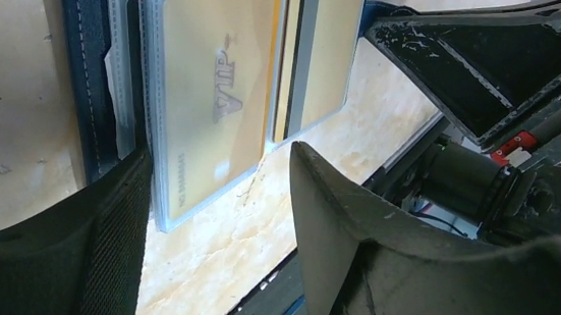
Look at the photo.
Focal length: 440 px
Query: How close are the fingertips to the gold card at <221, 14>, distance-wise?
Result: 4.6 centimetres
